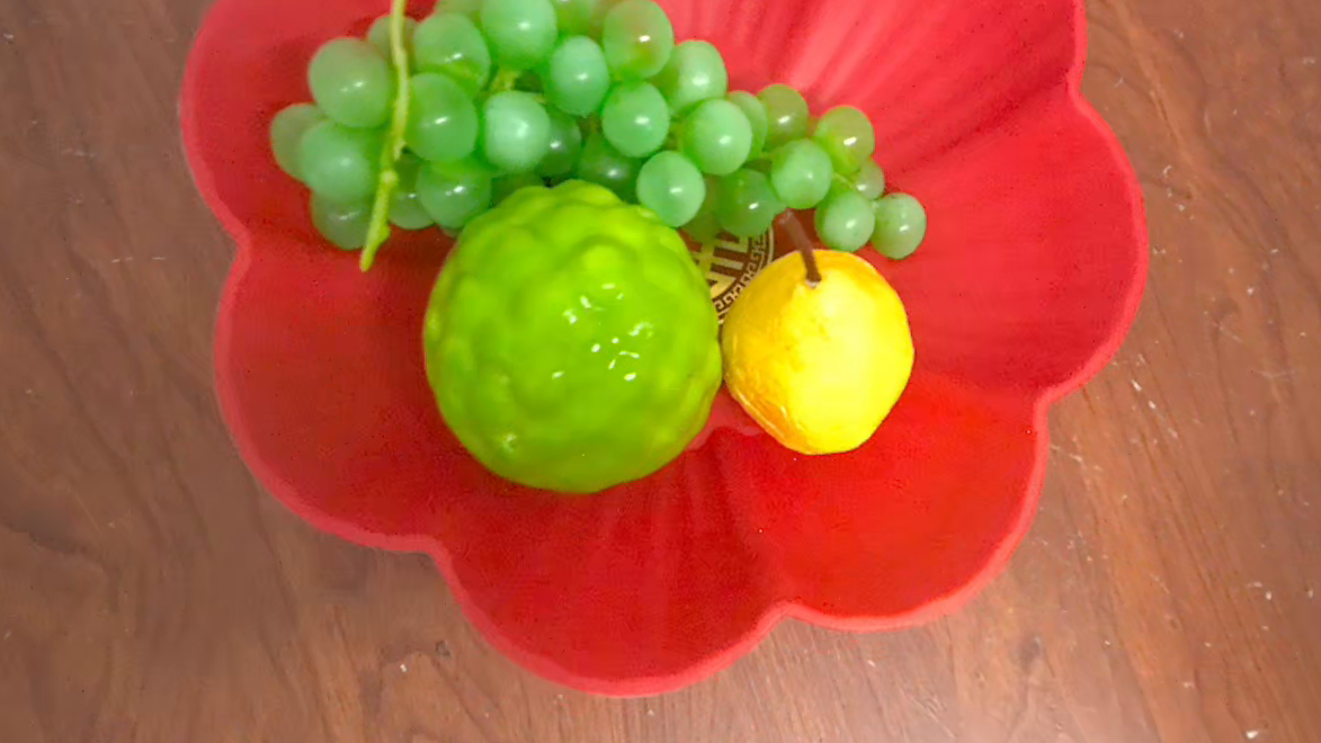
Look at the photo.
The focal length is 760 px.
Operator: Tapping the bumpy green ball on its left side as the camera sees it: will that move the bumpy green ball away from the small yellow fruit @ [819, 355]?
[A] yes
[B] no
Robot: [B]
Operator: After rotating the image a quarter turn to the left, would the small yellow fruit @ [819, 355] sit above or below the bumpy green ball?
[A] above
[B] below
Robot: [A]
